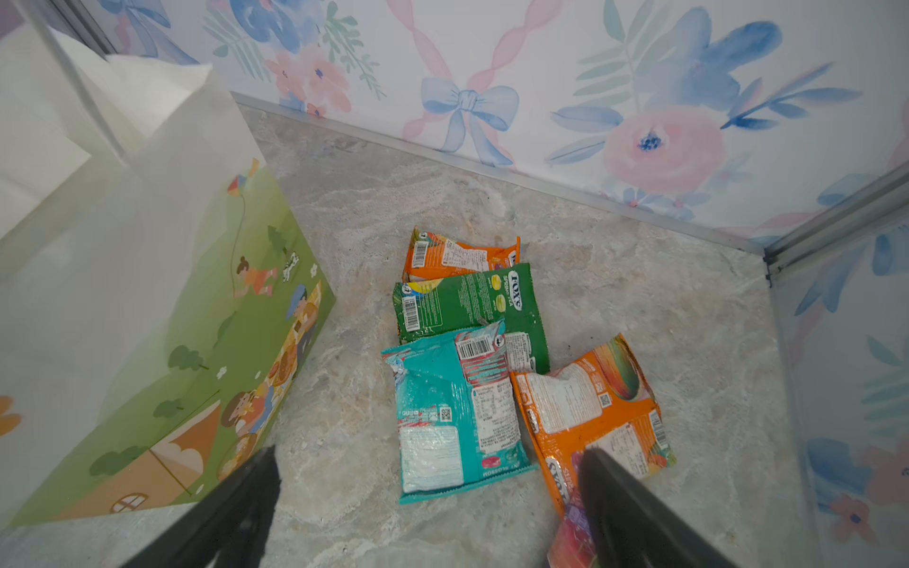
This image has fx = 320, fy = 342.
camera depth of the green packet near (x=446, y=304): 35.3 cm
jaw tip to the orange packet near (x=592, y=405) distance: 28.6 cm
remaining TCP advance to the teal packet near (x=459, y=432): 14.5 cm
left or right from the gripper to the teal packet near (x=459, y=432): right
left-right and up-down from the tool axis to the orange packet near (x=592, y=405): 16.6 cm right / 15.9 cm down
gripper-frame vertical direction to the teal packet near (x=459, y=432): down
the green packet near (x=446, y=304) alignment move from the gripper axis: 2.1 cm right / 9.1 cm down
